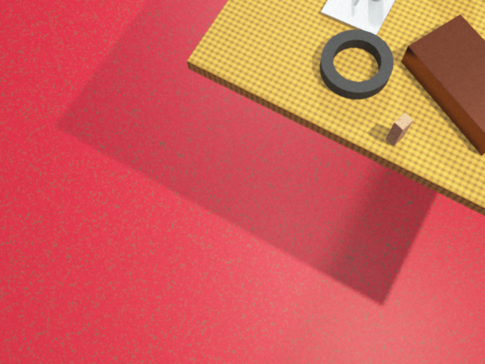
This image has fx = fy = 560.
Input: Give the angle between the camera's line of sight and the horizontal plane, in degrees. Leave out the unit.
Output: 71
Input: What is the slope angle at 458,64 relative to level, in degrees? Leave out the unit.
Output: 0
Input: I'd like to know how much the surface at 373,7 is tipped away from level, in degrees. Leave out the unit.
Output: 0
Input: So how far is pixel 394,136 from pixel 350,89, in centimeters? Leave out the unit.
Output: 10.1
